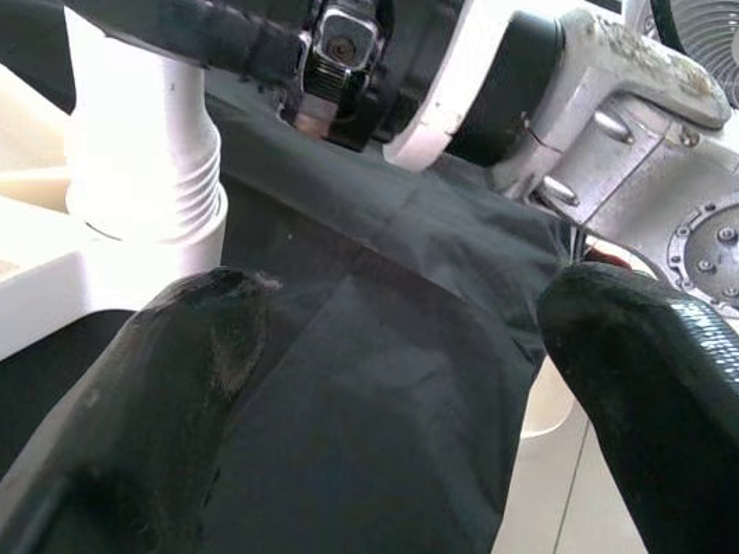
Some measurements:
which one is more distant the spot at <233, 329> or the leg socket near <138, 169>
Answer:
Comparing the leg socket near <138, 169> and the spot at <233, 329>, the more distant object is the leg socket near <138, 169>.
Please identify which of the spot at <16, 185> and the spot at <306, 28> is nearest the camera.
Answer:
Of the spot at <306, 28> and the spot at <16, 185>, the one nearer the lens is the spot at <306, 28>.
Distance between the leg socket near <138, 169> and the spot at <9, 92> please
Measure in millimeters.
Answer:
The real-world distance between the leg socket near <138, 169> and the spot at <9, 92> is approximately 132 mm.
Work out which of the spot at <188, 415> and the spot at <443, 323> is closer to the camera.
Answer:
Comparing how far the spot at <188, 415> and the spot at <443, 323> are from the camera, the nearer is the spot at <188, 415>.
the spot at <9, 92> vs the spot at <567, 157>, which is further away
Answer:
As for the spot at <9, 92> and the spot at <567, 157>, the farther away is the spot at <9, 92>.
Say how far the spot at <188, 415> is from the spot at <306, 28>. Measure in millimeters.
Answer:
A straight line from the spot at <188, 415> to the spot at <306, 28> would be 86 mm long.
